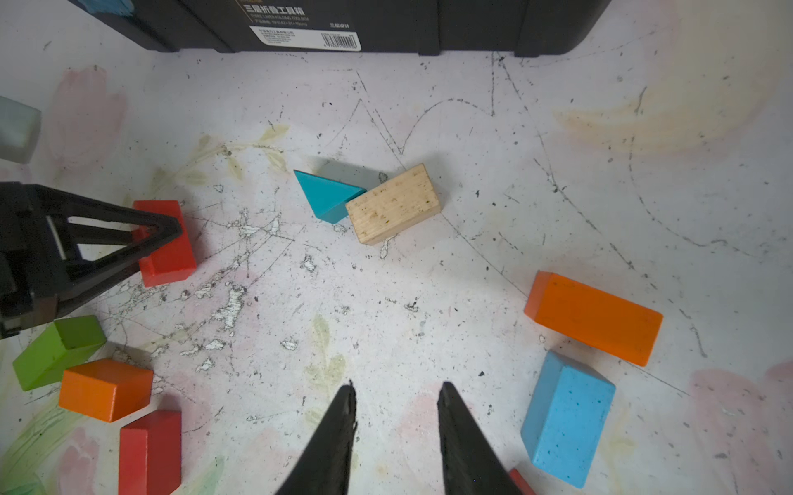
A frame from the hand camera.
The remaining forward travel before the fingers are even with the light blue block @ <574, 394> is 0.044 metres.
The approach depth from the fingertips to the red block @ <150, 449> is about 0.062 metres.
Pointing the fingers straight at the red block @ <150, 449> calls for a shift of 0.190 metres left and 0.142 metres down.
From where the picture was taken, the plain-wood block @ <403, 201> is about 0.186 metres away.
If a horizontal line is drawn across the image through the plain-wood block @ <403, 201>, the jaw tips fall below it.
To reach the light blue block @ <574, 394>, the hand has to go right.
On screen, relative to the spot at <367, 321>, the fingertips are lower.
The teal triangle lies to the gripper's left.
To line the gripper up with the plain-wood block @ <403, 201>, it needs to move 0.005 metres right.
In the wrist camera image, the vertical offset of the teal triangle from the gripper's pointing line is 0.029 metres up.
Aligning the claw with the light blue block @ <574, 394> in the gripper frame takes 0.103 metres right and 0.055 metres down.
